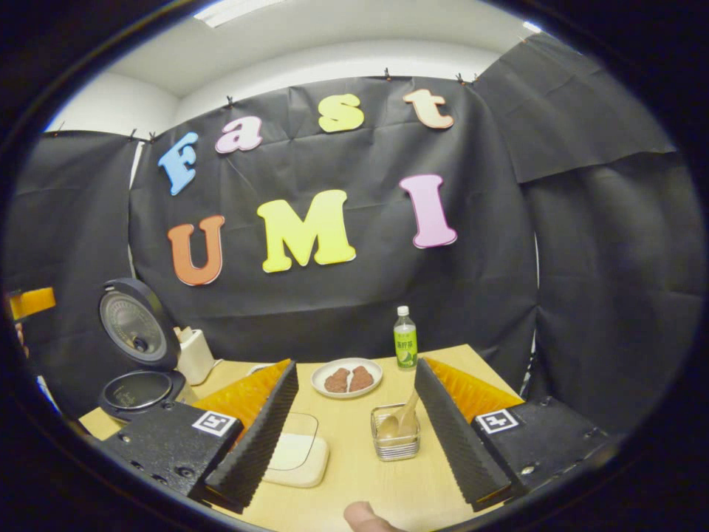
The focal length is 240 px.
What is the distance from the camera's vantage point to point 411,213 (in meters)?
0.790

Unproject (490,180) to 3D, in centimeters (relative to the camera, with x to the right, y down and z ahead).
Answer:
(53.2, -37.9, 77.4)

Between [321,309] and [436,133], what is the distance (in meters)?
0.897

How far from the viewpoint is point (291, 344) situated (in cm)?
81.7

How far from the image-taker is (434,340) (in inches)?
32.66

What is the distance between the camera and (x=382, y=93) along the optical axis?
2.618 feet

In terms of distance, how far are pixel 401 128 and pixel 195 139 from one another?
0.943 m

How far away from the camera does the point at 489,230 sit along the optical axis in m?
0.790

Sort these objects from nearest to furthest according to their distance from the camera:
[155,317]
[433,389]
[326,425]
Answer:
[433,389] < [155,317] < [326,425]

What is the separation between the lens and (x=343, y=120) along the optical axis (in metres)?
0.806

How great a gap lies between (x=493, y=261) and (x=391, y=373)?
0.586m

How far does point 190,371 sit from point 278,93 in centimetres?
131.5

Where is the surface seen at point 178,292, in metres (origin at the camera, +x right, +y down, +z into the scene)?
(-0.742, 0.123, 0.808)

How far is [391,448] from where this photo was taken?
267 mm

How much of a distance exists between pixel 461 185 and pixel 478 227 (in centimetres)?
18.4

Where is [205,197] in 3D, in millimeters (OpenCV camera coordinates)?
(-612, -326, 817)

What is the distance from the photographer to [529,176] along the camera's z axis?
2.206 feet

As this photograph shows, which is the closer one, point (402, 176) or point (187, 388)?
point (187, 388)

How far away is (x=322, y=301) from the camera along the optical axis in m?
0.815

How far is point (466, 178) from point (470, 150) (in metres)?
0.154

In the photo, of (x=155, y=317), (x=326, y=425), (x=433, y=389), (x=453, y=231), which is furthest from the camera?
(x=453, y=231)

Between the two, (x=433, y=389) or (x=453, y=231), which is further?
(x=453, y=231)
